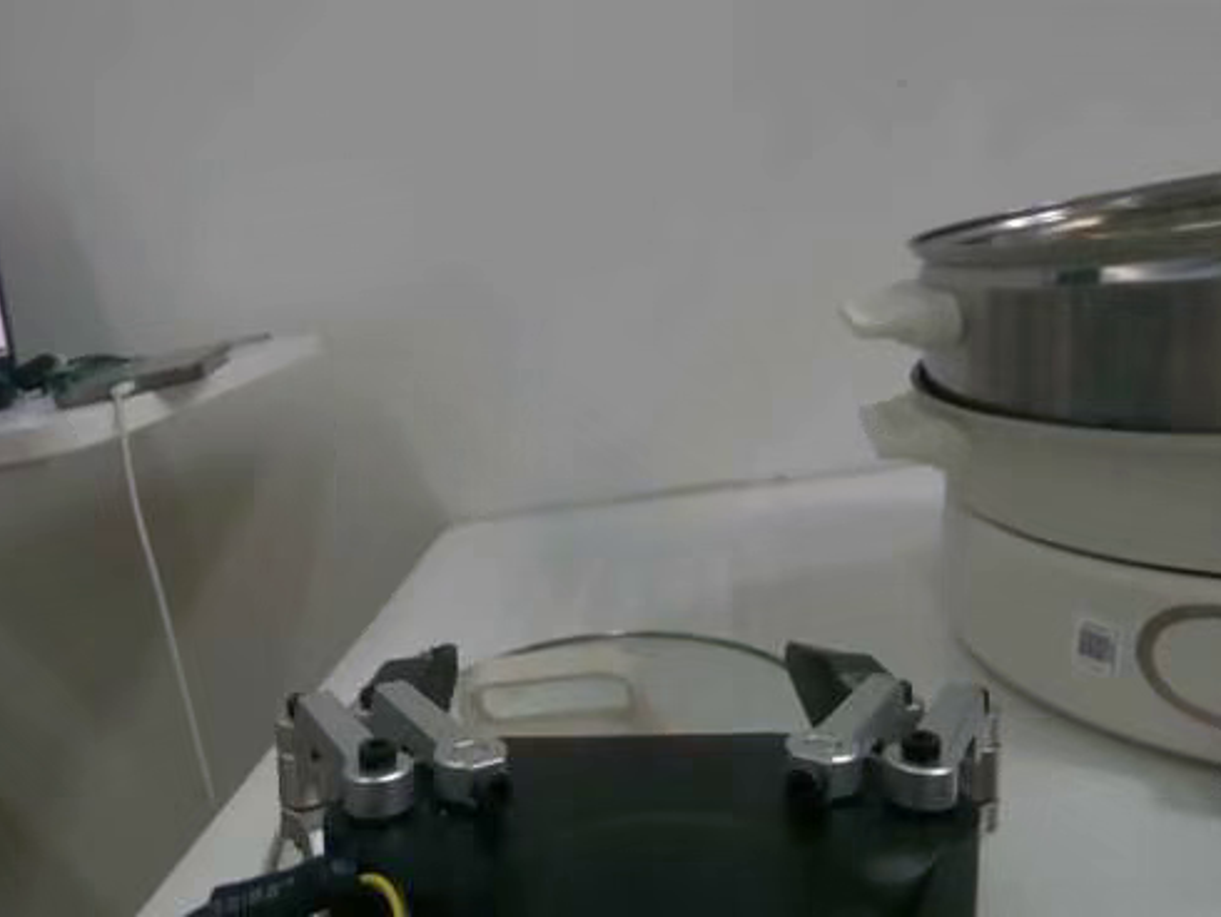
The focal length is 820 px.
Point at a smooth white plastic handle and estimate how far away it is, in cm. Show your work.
Pixel: (908, 312)
Edges: (852, 302), (962, 324)
Size in pixels = sqrt((962 - 852)^2 + (324 - 302)^2) = 112 px
Real size: about 5.6 cm
Depth = focal length * real size / size in pixels = 820 * 5.6 / 112 = 41.0 cm
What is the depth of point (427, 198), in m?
0.740
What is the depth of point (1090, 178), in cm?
65.7
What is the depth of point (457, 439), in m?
0.803
